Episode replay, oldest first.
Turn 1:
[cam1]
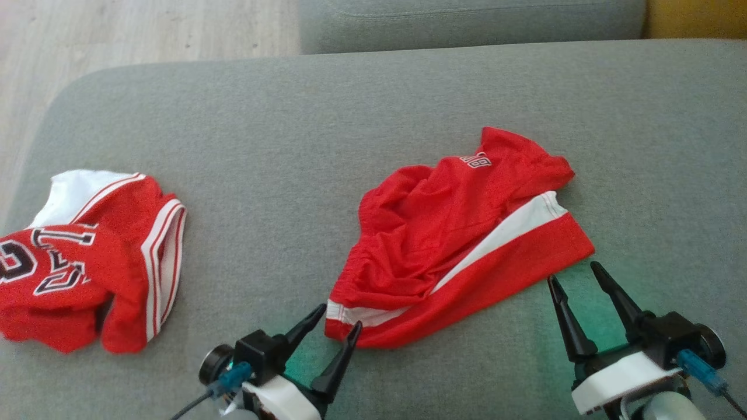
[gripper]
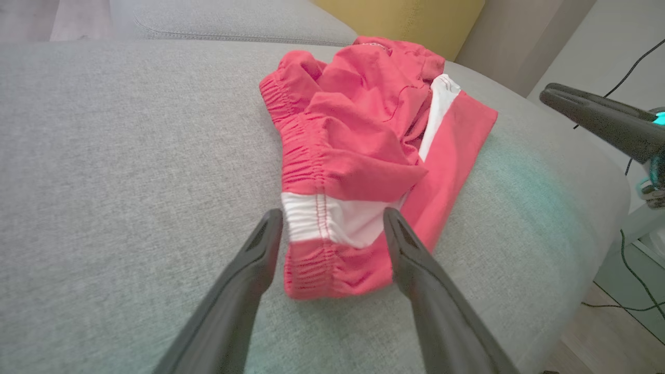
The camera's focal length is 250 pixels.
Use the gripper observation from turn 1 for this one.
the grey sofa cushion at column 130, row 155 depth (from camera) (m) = 0.15
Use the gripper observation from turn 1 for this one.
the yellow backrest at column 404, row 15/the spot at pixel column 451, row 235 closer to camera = spot at pixel column 451, row 235
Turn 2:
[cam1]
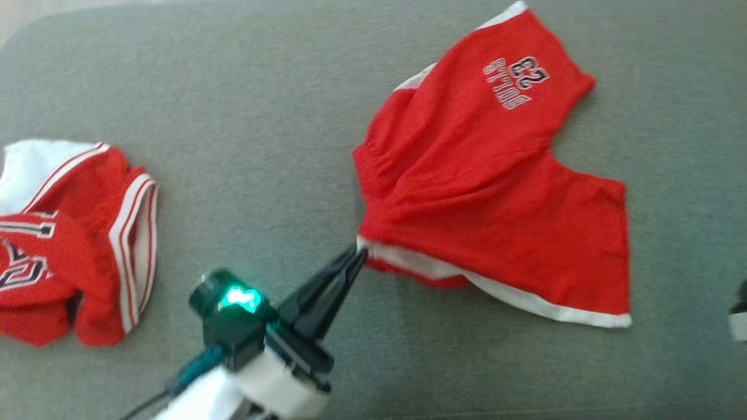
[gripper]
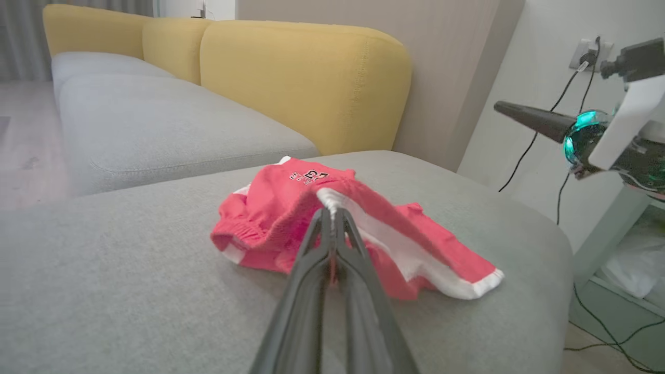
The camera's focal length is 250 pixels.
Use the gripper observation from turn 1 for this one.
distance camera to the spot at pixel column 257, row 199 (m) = 0.16
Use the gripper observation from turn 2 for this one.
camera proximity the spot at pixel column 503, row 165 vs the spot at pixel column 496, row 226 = spot at pixel column 496, row 226
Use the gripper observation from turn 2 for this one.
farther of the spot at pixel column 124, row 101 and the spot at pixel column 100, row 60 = spot at pixel column 100, row 60
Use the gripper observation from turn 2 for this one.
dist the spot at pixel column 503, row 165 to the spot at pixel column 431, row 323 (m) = 0.96
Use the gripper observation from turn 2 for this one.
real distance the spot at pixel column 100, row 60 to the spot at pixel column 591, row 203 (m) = 2.55
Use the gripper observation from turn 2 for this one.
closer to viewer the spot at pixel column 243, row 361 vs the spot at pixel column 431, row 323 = spot at pixel column 243, row 361
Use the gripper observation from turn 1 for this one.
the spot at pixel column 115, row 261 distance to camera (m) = 0.11
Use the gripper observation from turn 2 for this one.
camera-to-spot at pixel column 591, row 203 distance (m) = 0.83
